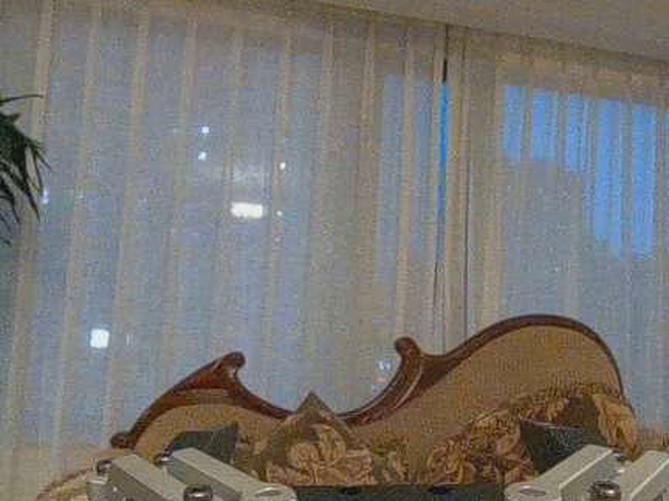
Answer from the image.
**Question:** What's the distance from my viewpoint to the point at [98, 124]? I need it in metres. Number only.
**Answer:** 2.54

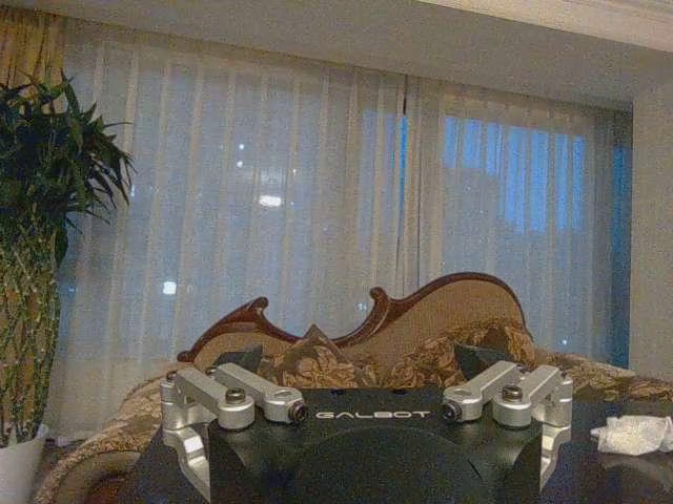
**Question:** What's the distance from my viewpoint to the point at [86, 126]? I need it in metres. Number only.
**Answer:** 1.65

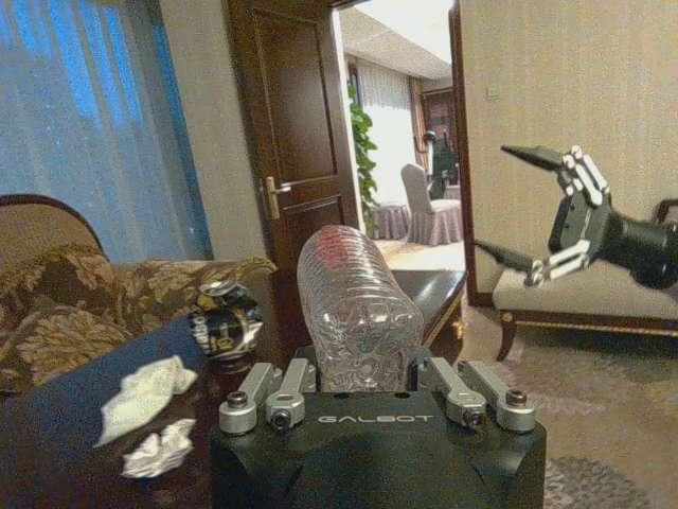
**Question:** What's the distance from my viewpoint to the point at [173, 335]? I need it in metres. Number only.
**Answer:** 0.69

